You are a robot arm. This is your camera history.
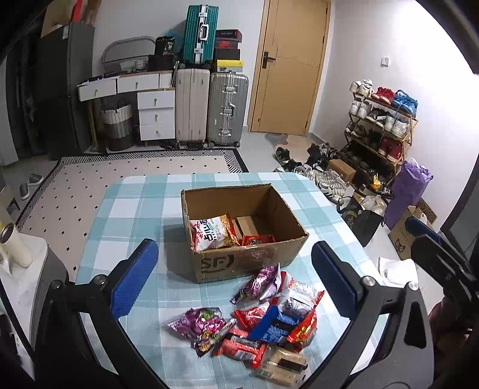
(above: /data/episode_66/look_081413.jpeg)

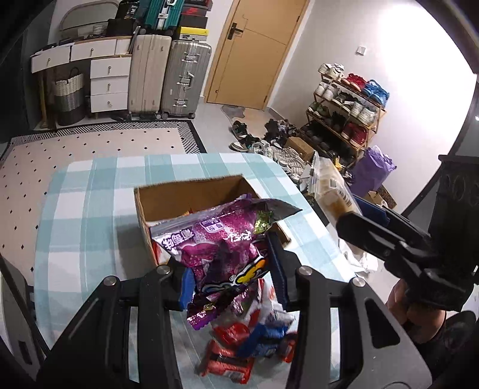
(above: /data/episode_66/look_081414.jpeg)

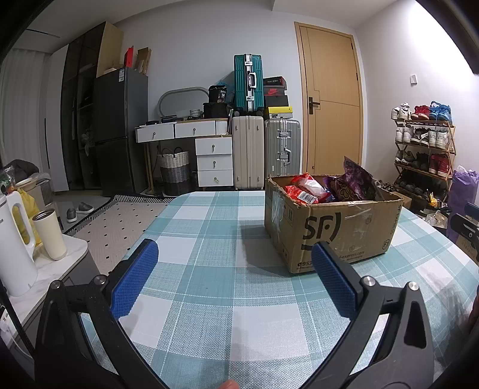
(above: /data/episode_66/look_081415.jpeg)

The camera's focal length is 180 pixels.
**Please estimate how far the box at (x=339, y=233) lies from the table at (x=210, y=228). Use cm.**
Approximately 27 cm.

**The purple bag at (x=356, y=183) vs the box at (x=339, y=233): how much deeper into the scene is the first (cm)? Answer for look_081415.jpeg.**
Approximately 7 cm.

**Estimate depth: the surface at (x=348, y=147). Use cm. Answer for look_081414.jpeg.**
Approximately 175 cm.

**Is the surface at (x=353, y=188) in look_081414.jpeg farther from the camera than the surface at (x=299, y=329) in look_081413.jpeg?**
Yes.

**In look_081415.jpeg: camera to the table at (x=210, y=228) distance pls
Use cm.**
Approximately 40 cm.

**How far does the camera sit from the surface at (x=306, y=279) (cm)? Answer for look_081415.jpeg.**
Approximately 24 cm.

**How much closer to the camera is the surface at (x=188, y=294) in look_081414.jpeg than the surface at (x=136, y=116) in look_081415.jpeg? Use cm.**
166 cm.

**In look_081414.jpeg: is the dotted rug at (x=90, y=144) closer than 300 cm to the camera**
Yes.

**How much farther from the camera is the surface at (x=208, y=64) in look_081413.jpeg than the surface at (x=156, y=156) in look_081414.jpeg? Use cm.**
109 cm.

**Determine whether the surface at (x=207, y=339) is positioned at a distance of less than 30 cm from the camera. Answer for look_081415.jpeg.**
Yes.

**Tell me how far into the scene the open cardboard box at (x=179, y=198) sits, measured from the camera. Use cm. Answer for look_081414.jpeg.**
Approximately 38 cm.

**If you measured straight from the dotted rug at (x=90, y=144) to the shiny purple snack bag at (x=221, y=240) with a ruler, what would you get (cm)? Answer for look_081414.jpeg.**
Approximately 176 cm.

